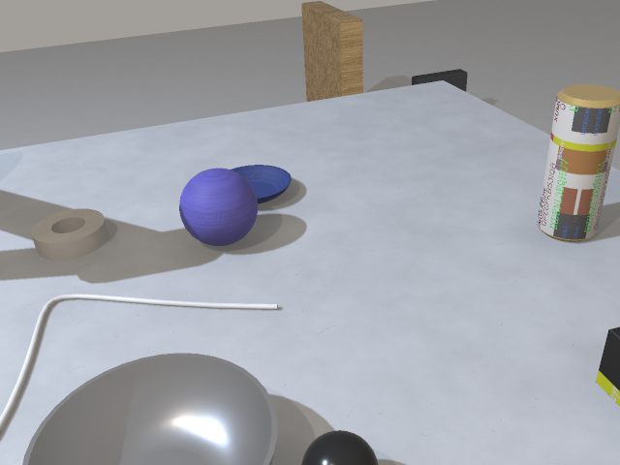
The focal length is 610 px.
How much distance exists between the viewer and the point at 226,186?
21.67 inches

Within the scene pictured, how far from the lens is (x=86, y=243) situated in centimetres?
58.5

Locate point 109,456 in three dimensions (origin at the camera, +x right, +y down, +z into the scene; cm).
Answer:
(-12.0, 13.5, 36.9)

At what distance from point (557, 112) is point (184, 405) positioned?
38.5 cm

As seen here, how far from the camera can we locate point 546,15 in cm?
454.3

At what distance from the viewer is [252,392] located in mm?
369

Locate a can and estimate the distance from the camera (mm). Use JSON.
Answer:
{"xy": [578, 161], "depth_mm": 523}

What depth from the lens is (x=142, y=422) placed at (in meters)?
0.386

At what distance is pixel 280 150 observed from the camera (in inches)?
31.06

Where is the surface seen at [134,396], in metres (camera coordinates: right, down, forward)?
(-0.111, 0.104, 0.388)

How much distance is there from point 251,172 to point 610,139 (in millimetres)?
372

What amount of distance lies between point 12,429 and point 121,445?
0.084 m

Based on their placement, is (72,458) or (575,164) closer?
(72,458)

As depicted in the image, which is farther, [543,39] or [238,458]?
[543,39]

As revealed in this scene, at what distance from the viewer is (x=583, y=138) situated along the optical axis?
1.681ft

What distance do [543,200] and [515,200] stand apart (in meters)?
0.075

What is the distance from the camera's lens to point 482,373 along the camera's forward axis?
1.396ft

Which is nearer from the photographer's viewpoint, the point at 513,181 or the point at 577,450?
the point at 577,450
